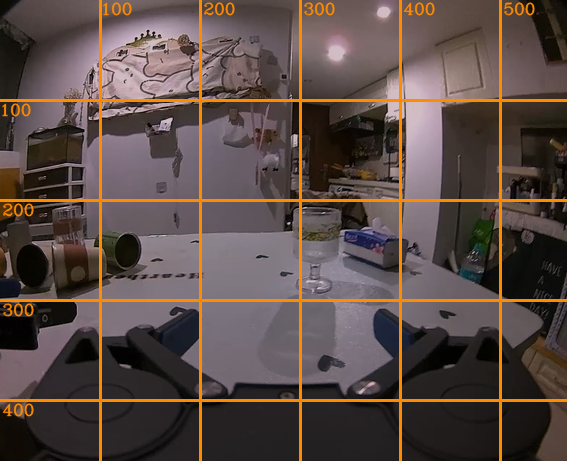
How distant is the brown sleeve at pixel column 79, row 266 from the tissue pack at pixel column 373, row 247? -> 0.55 metres
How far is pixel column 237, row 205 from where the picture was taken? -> 1.39 metres
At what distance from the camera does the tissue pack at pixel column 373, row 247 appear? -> 0.51 metres
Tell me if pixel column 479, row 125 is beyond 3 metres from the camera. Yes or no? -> no
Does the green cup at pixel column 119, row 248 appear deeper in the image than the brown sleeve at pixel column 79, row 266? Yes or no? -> yes
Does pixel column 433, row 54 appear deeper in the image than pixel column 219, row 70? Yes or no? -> yes
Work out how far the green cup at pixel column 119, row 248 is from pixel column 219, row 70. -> 1.13 metres
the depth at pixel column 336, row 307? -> 0.35 metres
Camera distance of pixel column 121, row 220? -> 1.26 metres
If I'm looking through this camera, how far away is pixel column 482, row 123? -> 1.48 metres
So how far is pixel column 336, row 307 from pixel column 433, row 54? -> 2.00 metres
